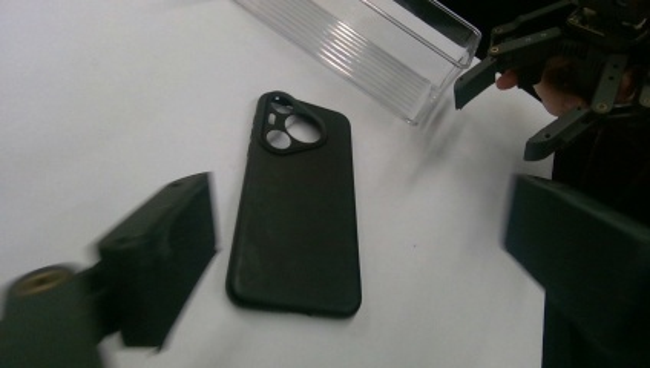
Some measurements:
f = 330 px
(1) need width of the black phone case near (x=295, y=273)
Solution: 76 millimetres
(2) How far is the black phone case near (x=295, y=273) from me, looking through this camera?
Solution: 186 millimetres
